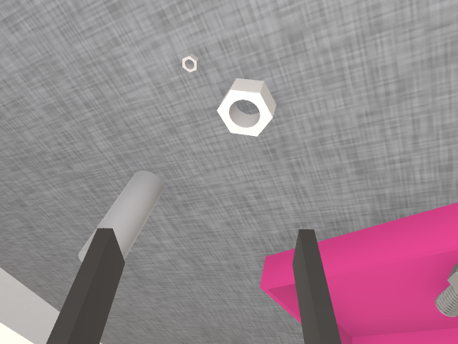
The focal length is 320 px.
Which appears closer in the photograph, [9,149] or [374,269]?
[374,269]

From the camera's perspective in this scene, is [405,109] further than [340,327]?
No

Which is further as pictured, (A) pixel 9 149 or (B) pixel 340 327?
(B) pixel 340 327

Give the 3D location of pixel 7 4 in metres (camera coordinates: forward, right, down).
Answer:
(0.217, -0.148, -0.112)

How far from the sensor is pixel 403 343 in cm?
35.1

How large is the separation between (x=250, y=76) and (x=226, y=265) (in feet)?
0.75

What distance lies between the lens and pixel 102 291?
0.10 metres

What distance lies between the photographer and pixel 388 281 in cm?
30.6

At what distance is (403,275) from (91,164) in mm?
310

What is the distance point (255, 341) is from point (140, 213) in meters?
0.33

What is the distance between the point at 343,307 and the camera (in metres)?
0.35

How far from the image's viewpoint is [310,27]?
0.590 ft

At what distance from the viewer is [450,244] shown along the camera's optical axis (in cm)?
21.4

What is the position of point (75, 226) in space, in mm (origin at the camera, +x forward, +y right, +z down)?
(386, -184, 65)

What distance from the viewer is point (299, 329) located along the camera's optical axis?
0.42m

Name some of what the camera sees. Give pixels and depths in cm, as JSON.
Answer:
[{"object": "cylinder", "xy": [130, 210], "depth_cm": 25.8}, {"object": "tray", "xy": [398, 291], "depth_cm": 31.2}, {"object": "nut", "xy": [188, 66], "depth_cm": 21.1}]

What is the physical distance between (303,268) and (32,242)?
0.46m

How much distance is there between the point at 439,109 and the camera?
19.1 centimetres
